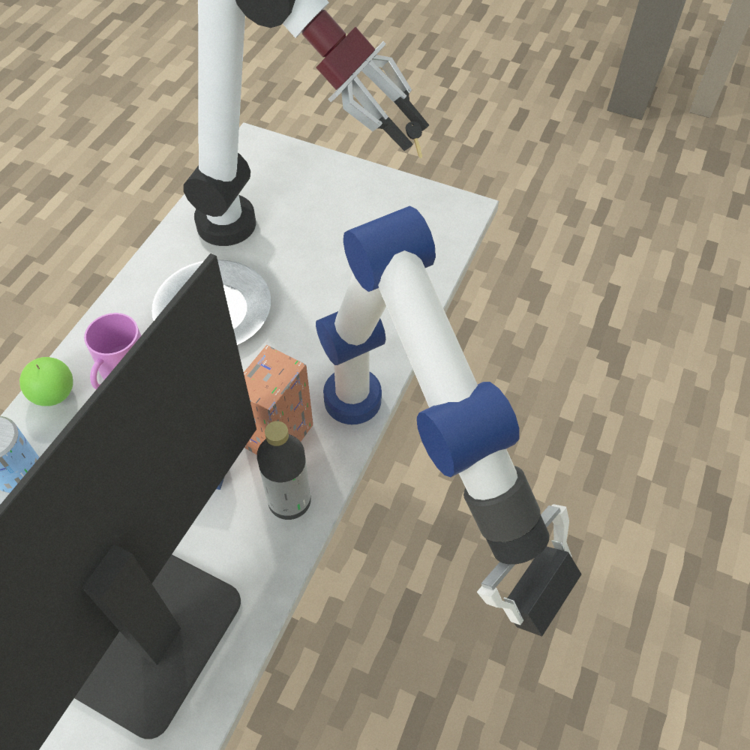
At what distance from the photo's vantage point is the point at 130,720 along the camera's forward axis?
1.027 metres

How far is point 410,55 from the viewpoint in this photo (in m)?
3.280

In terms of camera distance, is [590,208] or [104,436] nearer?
[104,436]

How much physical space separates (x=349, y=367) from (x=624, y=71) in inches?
89.54

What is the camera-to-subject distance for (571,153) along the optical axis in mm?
2952

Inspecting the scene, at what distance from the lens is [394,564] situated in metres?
2.065

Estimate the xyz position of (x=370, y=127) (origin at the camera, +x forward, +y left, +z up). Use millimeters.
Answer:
(1156, 7, 357)

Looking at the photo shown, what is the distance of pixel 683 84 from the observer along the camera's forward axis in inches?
125.38

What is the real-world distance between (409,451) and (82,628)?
1426 millimetres

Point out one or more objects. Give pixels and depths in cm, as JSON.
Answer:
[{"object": "box", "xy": [278, 394], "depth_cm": 111.5}, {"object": "bottle", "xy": [283, 472], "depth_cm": 107.3}]

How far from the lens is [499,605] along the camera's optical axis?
2.745 feet

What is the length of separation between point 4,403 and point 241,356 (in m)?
1.297

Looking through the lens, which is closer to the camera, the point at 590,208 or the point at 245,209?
the point at 245,209

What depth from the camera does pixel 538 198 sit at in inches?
111.00

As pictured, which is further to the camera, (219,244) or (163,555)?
(219,244)

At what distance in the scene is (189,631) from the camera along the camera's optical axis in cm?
109.1

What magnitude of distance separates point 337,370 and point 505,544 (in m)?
0.457

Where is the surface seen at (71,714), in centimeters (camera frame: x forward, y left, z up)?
(104.0, 39.4, -44.0)
